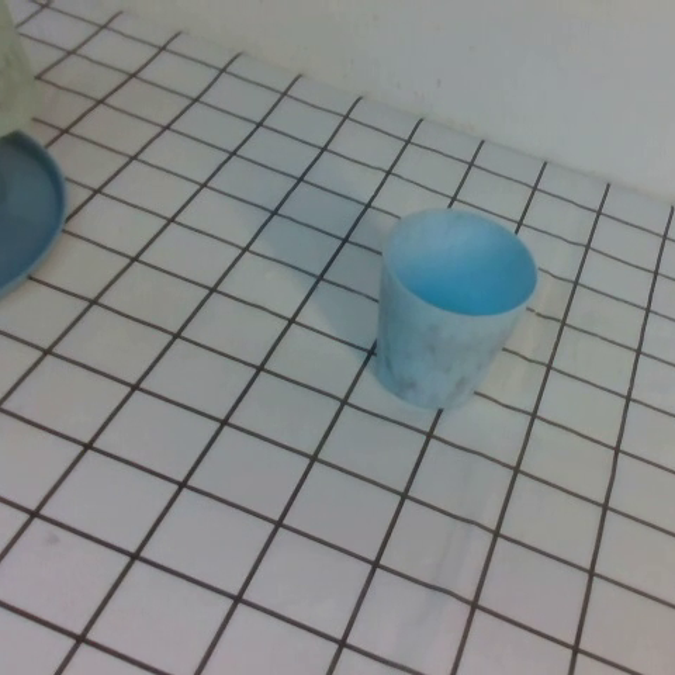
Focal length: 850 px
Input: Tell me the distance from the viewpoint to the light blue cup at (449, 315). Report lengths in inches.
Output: Looks like 15.2 in.
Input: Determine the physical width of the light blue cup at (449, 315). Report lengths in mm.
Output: I'd estimate 67 mm.
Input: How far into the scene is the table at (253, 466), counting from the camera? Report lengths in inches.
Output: The depth is 16.2 in.
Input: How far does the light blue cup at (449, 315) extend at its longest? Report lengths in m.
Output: around 0.105 m
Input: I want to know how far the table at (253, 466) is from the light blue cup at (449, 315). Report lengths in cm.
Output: 12.1 cm
